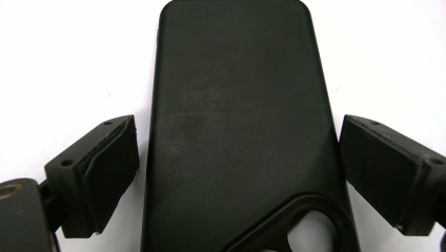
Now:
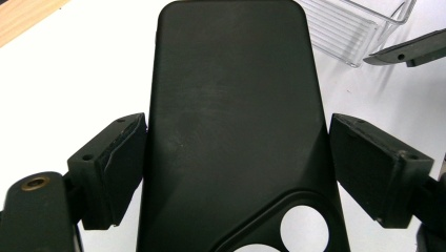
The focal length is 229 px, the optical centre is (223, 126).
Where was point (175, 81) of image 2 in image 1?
moved
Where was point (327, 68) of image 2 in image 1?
out of view
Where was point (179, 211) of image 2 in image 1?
moved
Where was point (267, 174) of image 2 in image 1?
moved
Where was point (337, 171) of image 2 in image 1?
on the gripper
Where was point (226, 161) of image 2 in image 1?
moved
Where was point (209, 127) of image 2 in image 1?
moved
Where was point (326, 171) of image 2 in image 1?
on the gripper
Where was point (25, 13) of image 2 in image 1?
out of view
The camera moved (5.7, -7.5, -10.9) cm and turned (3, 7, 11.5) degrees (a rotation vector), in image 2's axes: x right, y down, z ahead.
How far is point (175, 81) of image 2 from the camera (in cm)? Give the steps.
In image 1: it moved, so can't triangulate
Depth by eye ≈ 9.4 cm
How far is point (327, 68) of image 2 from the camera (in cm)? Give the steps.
In image 1: out of view, so can't triangulate
Depth by eye ≈ 29.3 cm
